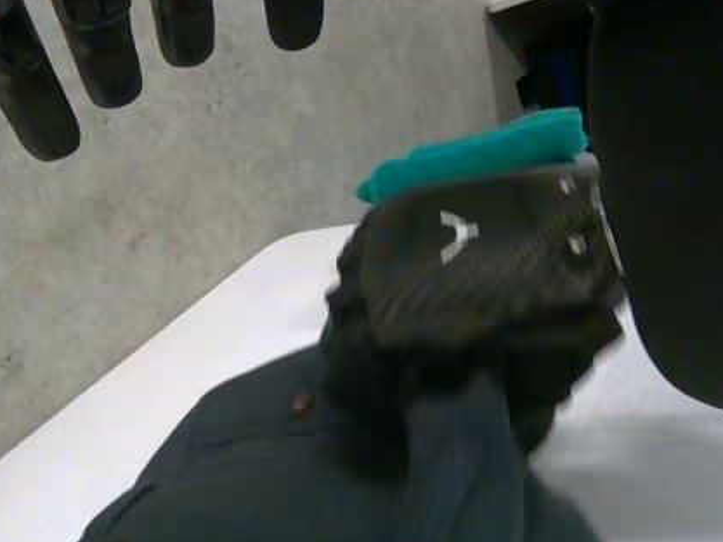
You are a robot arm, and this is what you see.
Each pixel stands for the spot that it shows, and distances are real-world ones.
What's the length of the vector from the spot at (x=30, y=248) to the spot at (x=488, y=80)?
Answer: 1238 mm
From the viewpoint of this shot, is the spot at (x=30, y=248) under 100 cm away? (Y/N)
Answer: Y
